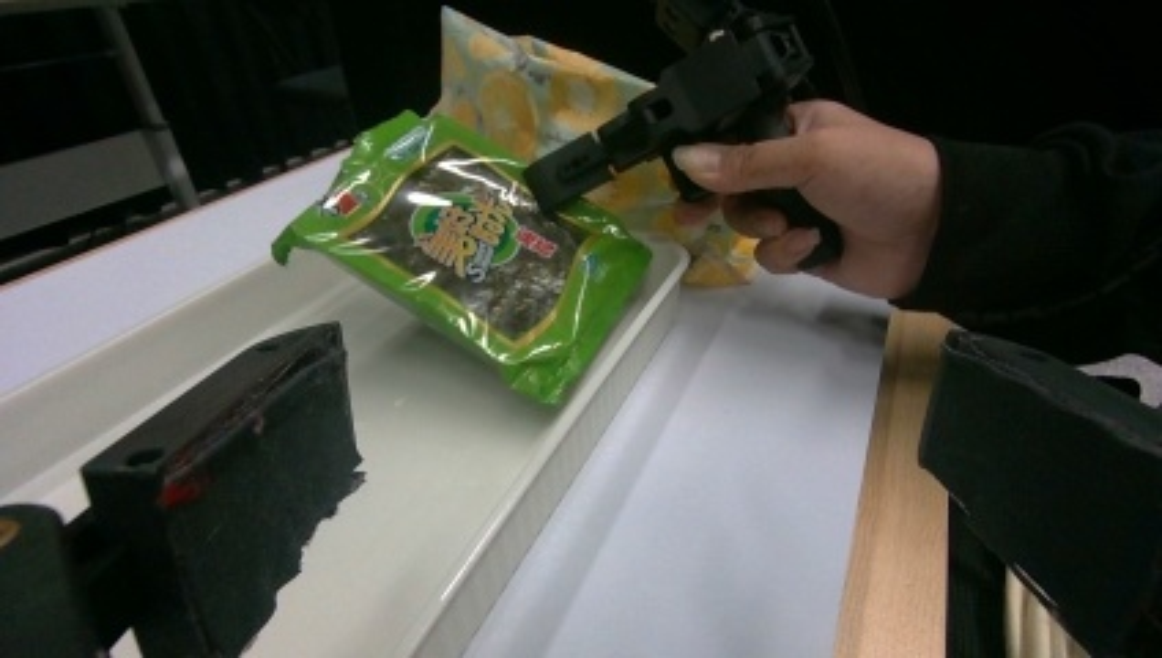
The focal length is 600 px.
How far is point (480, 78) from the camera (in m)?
0.345
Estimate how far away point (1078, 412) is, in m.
0.069
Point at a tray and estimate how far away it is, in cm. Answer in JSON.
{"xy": [472, 453], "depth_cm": 24.6}
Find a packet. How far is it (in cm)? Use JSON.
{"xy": [513, 278], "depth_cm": 26.4}
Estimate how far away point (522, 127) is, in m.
0.341
